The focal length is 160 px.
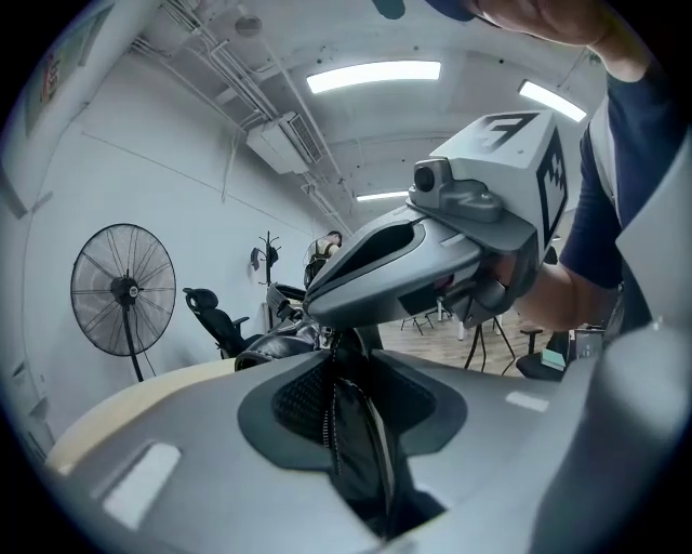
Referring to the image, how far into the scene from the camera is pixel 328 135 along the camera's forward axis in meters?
2.23

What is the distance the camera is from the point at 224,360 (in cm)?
55.0

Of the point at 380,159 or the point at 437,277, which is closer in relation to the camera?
the point at 437,277

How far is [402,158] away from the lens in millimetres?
3069

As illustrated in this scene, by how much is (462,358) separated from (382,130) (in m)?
3.54

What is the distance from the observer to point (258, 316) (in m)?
2.06

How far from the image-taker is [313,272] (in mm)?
1783

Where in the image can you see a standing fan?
[123, 289]

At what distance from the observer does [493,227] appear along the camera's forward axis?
0.06 m

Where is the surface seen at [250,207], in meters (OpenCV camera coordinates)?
(-1.344, -0.902, 1.981)

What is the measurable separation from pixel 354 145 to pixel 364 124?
466mm

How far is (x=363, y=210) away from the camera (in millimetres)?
5563

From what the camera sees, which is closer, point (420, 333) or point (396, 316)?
point (396, 316)

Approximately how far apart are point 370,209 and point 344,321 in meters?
5.92

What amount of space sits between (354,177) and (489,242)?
14.536 feet

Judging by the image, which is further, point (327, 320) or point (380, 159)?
point (380, 159)

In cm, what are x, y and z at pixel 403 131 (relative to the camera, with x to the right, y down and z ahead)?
(92.5, -230.9, 210.0)

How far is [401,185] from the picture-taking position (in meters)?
4.11
